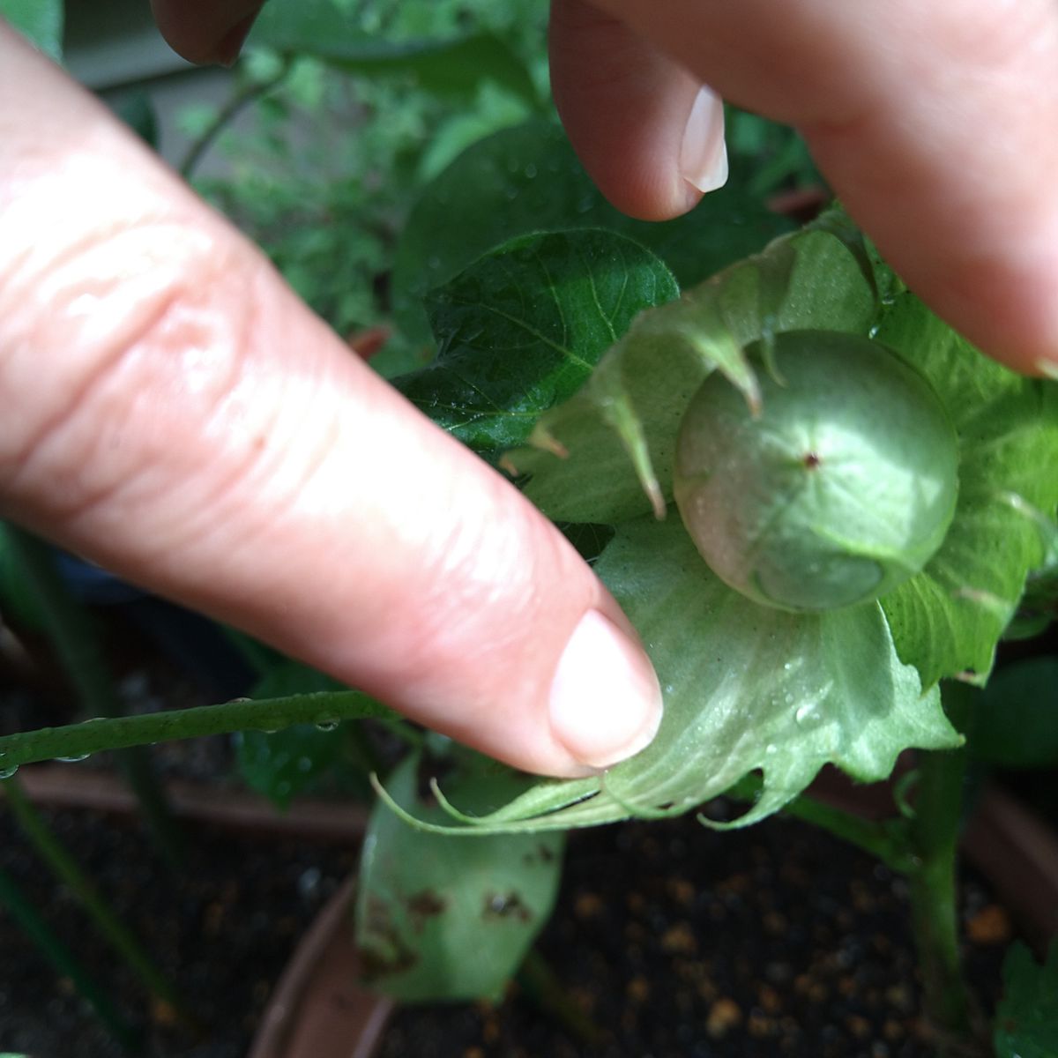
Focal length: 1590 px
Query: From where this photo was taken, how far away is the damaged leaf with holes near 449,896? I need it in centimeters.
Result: 19.0 cm.
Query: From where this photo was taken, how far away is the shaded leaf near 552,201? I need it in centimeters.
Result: 19.3 cm.
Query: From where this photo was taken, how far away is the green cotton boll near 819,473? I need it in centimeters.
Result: 12.2 cm.
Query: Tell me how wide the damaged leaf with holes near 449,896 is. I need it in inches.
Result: 0.9 in.
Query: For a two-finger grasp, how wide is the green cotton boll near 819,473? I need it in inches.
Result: 0.9 in.
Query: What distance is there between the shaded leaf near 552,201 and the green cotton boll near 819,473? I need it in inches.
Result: 3.2 in.
